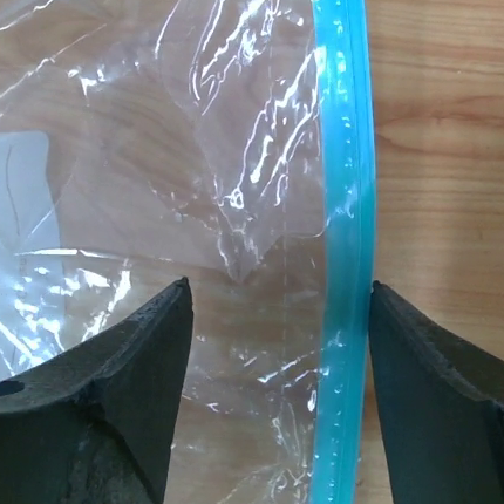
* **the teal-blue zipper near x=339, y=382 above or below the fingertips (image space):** below
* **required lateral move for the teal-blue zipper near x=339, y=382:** right
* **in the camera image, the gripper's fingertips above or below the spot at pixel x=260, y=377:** above
